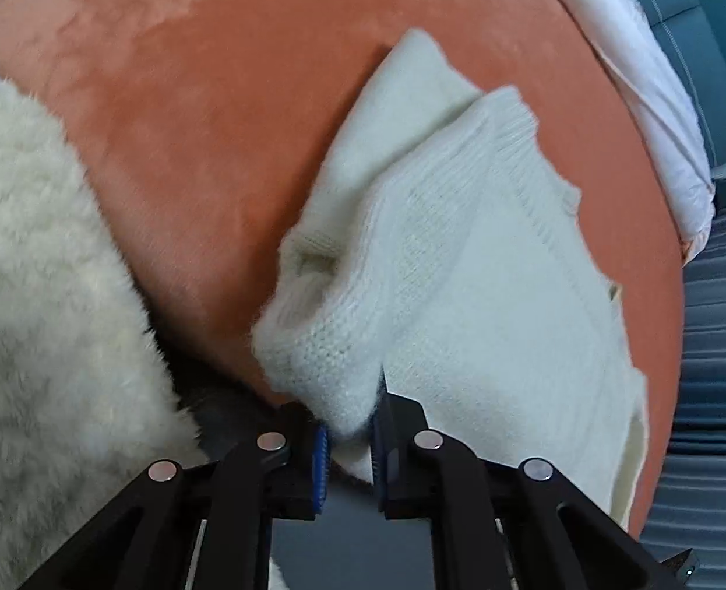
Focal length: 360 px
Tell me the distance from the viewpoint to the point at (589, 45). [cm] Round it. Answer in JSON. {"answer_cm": 67}
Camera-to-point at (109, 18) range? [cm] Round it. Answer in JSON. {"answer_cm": 9}
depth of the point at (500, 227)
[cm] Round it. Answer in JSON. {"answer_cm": 19}
